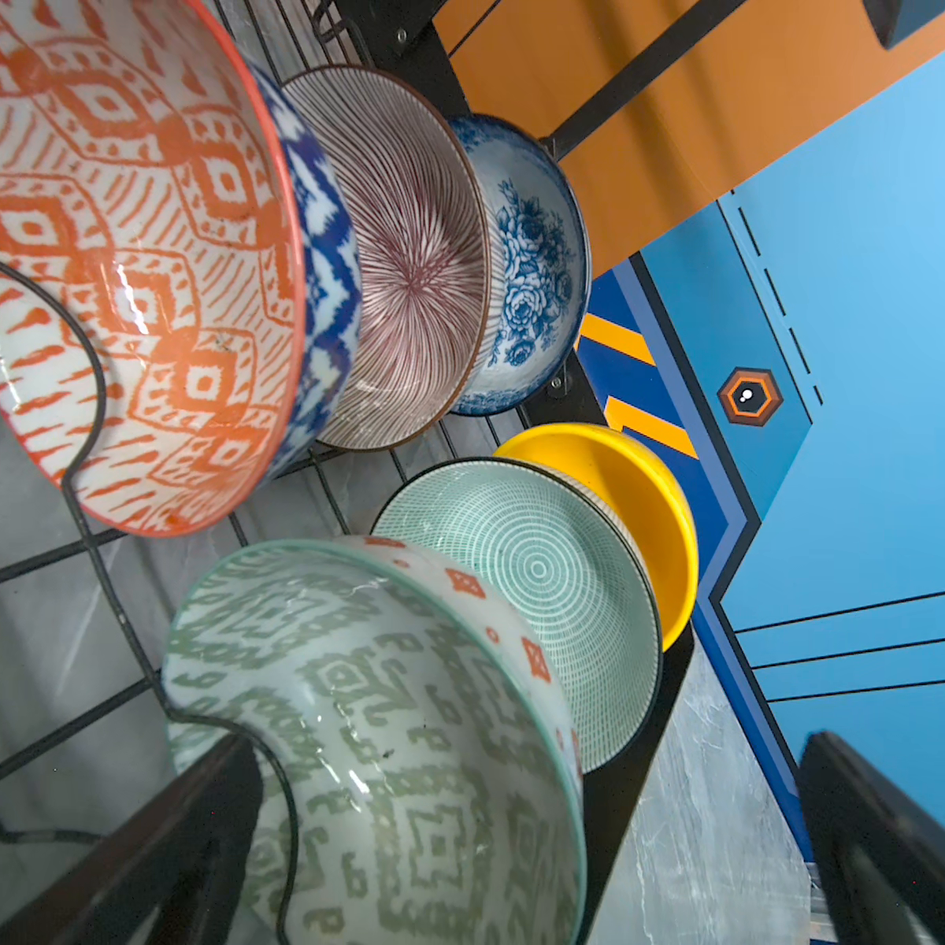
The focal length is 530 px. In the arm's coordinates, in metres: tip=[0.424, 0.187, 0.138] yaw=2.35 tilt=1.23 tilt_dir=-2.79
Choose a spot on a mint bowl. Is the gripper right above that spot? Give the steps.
Mint bowl: at (538, 589)
Where the gripper would land: (210, 786)
Gap right in the picture ≈ 0.110 m
Gap up in the picture ≈ 0.078 m
Picture right, in the arm's axes = (cos(yaw), sin(yaw)) = (cos(2.35), sin(2.35)) = (-0.703, 0.711)
Picture up, in the arm's axes = (-sin(yaw), cos(yaw)) = (-0.711, -0.703)
Move = gap right × picture right + gap up × picture up = 0.110 × (-0.703, 0.711) + 0.078 × (-0.711, -0.703) = (-0.133, 0.023) m
Goal = tip + move = (0.424, 0.187) + (-0.133, 0.023) = (0.291, 0.210) m
Distance to move = √((-0.133)² + 0.023²) = 0.135 m
Lined up (within 0.02 m)? 0.135 ≥ 0.02, so no
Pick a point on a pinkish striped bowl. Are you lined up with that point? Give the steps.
Pinkish striped bowl: at (413, 270)
Where the gripper would land: (210, 786)
Gap right in the picture ≈ 0.005 m
Gap up in the picture ≈ 0.182 m
Picture right, in the arm's axes = (cos(yaw), sin(yaw)) = (cos(2.35), sin(2.35)) = (-0.703, 0.711)
Picture up, in the arm's axes = (-sin(yaw), cos(yaw)) = (-0.711, -0.703)
Move = gap right × picture right + gap up × picture up = 0.005 × (-0.703, 0.711) + 0.182 × (-0.711, -0.703) = (-0.133, -0.124) m
Goal = tip + move = (0.424, 0.187) + (-0.133, -0.124) = (0.291, 0.063) m
Distance to move = √((-0.133)² + (-0.124)²) = 0.182 m
Lined up (within 0.02 m)? 0.182 ≥ 0.02, so no
